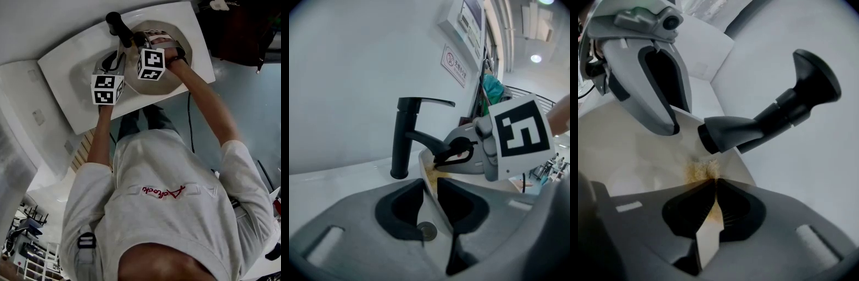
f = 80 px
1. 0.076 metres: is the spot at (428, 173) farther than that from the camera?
Yes
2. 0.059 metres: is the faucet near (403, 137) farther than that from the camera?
Yes
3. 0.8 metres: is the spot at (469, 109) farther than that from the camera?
No
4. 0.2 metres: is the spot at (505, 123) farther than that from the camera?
No
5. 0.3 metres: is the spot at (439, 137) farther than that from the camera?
Yes
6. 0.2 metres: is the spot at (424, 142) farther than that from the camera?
No
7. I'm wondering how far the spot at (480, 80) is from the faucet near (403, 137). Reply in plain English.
About 0.679 metres, straight-line.
